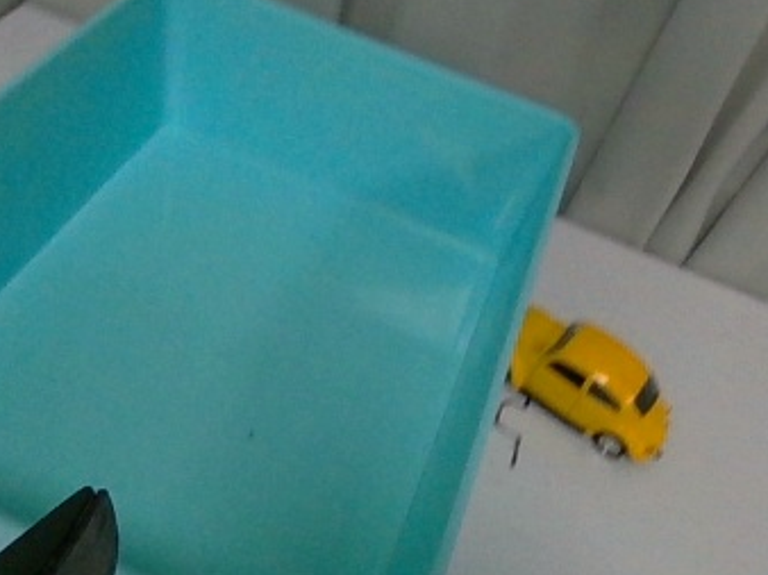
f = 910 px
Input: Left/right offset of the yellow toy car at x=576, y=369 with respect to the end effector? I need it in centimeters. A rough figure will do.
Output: 9 to the right
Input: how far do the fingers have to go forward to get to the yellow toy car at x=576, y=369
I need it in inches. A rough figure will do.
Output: 12
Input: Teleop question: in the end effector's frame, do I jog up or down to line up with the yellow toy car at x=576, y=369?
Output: down
